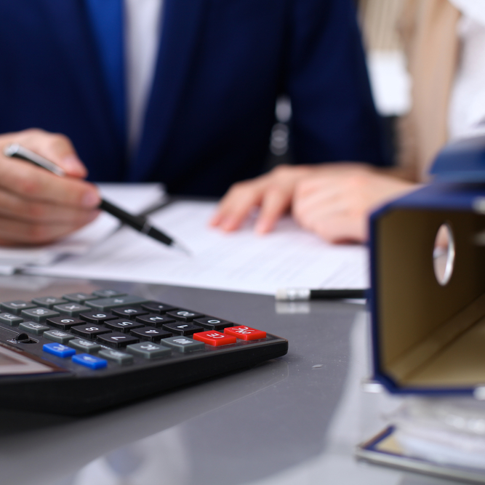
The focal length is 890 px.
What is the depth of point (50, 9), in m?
0.801
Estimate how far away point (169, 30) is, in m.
0.812
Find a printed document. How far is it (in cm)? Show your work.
Location: (220, 257)
Edges: (31, 268), (366, 259)
Apparent size = √((366 − 31)² + (268 − 259)²) = 335 px
Real size ≈ 20.6 cm
Depth = focal length × real size ÷ apparent size = 890 × 20.6 ÷ 335 = 54.7 cm
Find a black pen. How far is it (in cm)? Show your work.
Location: (104, 204)
Edges: (9, 145), (190, 254)
Apparent size = √((190 − 9)² + (254 − 145)²) = 211 px
Real size ≈ 13.2 cm
Depth = focal length × real size ÷ apparent size = 890 × 13.2 ÷ 211 = 55.7 cm
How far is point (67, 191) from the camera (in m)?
0.544
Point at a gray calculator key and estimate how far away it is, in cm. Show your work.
Location: (114, 302)
Edges: (85, 304), (147, 300)
Apparent size = √((147 − 85)² + (304 − 300)²) = 62 px
Real size ≈ 2.8 cm
Depth = focal length × real size ÷ apparent size = 890 × 2.8 ÷ 62 = 40.2 cm
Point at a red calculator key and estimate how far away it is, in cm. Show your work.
Location: (214, 338)
Edges: (193, 336), (235, 340)
Apparent size = √((235 − 193)² + (340 − 336)²) = 42 px
Real size ≈ 1.7 cm
Depth = focal length × real size ÷ apparent size = 890 × 1.7 ÷ 42 = 36.0 cm
